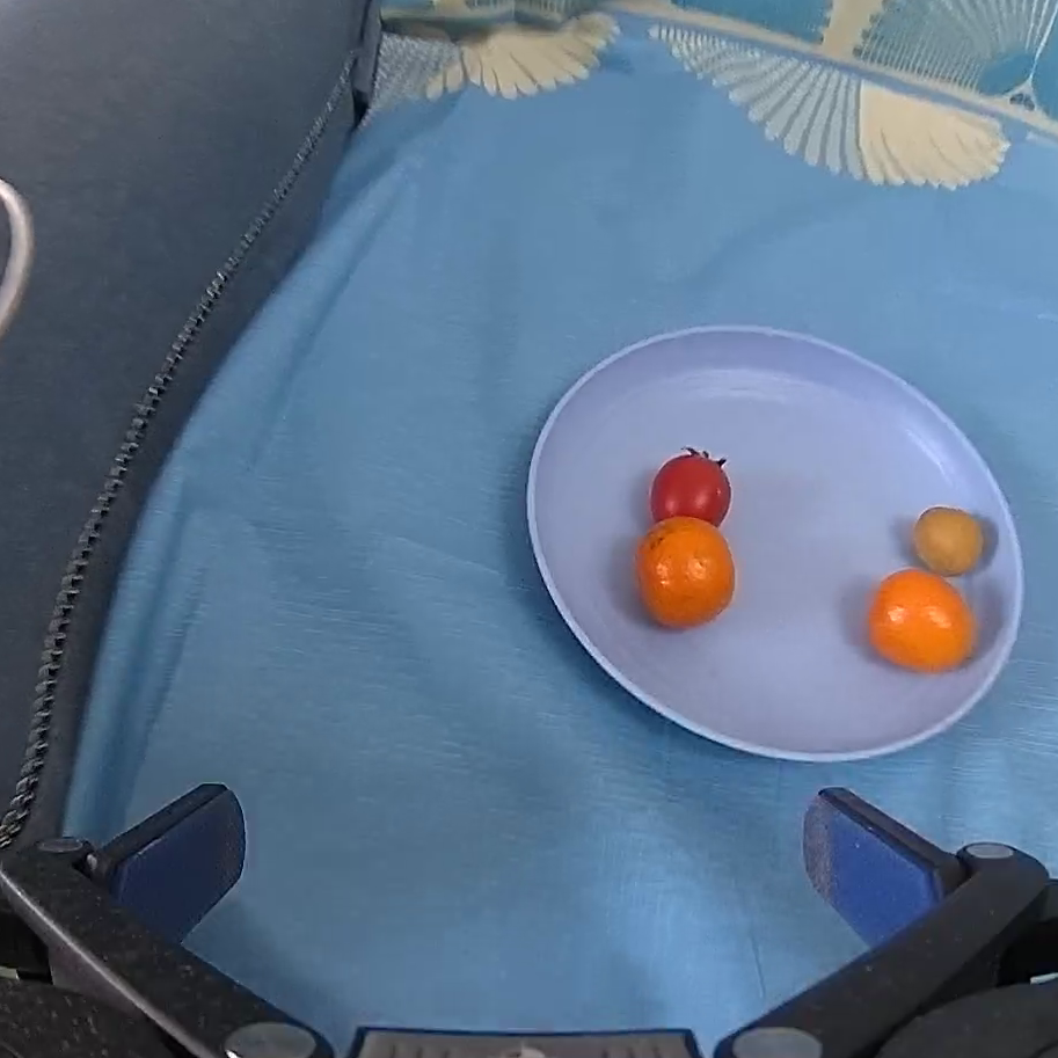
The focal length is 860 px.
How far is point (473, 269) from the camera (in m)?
0.397
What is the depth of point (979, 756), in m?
0.284
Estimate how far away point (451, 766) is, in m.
0.274
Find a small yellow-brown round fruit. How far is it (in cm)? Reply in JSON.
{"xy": [949, 541], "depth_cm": 30.8}
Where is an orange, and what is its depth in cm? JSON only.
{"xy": [685, 562], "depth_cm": 28.5}
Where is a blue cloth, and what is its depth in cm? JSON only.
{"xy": [486, 845], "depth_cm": 26.3}
